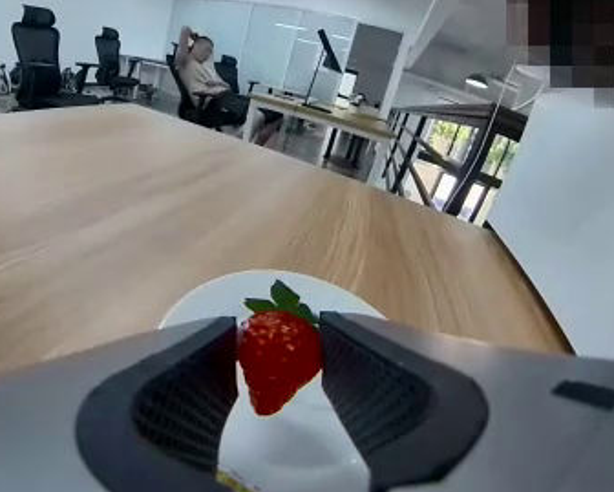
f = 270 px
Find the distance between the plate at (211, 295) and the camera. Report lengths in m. Approximately 0.187 m.
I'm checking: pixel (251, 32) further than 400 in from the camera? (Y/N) N.
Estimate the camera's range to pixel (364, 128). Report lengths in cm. The depth is 160.1 cm.
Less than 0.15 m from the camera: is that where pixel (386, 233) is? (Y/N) N.
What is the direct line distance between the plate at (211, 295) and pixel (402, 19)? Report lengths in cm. I'd say 581.3 cm.
